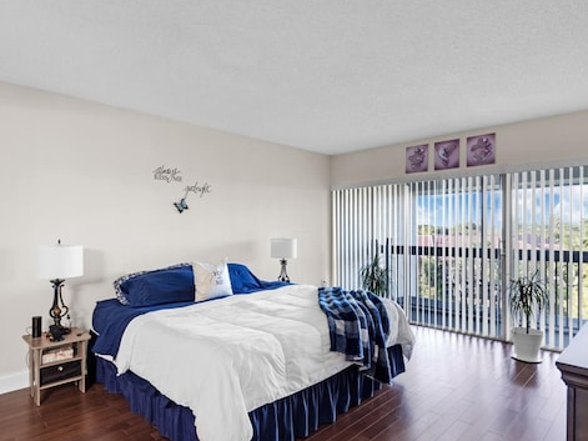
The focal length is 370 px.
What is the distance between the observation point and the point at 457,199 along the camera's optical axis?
4.86m

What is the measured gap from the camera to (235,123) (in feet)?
13.9

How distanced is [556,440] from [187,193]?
381 cm

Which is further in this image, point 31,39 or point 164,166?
point 164,166

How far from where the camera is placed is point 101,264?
345cm

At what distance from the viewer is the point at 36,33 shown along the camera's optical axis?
2.23 metres

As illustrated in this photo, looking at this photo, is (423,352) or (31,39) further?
(423,352)

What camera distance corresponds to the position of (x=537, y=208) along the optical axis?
14.1ft

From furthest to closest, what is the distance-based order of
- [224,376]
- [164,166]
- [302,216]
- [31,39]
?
[302,216] → [164,166] → [31,39] → [224,376]

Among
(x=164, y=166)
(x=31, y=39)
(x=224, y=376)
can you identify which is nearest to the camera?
(x=224, y=376)

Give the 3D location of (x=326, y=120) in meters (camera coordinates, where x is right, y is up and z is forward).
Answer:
(0.35, 1.12, 4.22)

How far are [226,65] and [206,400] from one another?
2274 millimetres

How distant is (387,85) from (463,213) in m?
2.33

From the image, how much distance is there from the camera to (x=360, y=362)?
2.66 metres

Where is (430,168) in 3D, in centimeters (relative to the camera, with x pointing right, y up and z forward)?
(180, 69, 506)

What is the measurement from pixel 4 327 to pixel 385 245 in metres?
4.61

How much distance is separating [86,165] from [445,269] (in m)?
4.38

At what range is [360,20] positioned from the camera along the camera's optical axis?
86.9 inches

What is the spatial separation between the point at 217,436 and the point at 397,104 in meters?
3.23

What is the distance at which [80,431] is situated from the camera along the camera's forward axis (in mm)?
2330

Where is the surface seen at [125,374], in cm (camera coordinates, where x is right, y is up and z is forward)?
(-128, -116, 267)

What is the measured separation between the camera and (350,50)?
2573 mm

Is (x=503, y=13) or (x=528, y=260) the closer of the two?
(x=503, y=13)
